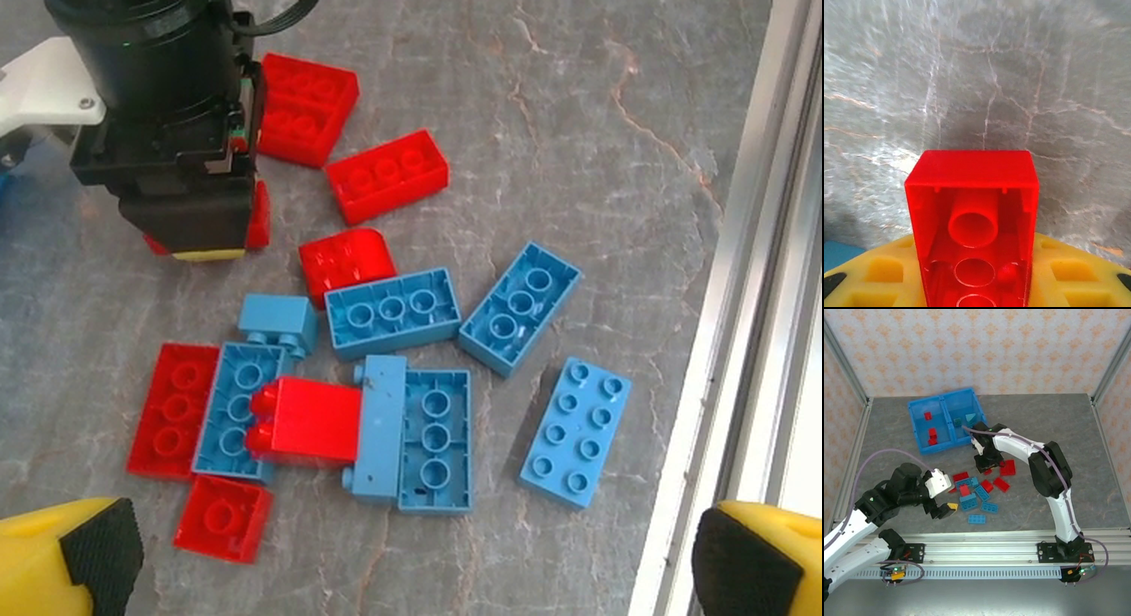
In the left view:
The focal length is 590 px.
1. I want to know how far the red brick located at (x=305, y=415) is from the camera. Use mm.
249 millimeters
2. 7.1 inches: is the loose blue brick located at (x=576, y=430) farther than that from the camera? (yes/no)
Yes
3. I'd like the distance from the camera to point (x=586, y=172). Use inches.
13.9 inches
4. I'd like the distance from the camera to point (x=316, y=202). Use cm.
35.4 centimeters
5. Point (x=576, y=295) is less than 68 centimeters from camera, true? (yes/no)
Yes
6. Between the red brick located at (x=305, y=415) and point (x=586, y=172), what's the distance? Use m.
0.223 meters
